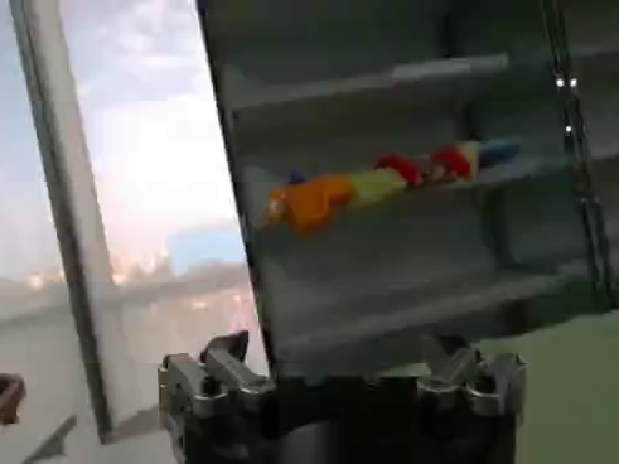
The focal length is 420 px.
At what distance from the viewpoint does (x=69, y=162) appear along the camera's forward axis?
1167 mm

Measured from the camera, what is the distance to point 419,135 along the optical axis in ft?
3.991

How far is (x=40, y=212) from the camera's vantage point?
3.869 feet

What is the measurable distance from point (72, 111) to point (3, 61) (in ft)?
0.869

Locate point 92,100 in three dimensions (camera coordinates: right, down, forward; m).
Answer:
(-0.608, -0.369, 1.165)

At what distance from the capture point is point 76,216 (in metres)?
1.133

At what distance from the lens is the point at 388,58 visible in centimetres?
126.0

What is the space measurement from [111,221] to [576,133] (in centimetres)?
130.7

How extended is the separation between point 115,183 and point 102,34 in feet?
1.417

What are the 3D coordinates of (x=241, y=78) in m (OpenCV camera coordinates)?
(-0.192, -0.432, 1.179)

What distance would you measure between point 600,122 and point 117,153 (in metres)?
1.453

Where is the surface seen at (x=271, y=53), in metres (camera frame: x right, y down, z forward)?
(-0.106, -0.501, 1.173)

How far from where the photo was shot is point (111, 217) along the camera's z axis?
1131mm

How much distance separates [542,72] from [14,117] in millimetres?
1527

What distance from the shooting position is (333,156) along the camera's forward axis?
3.841ft

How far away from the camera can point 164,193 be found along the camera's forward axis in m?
1.143

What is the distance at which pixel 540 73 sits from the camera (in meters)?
1.187

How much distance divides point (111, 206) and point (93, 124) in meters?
0.239
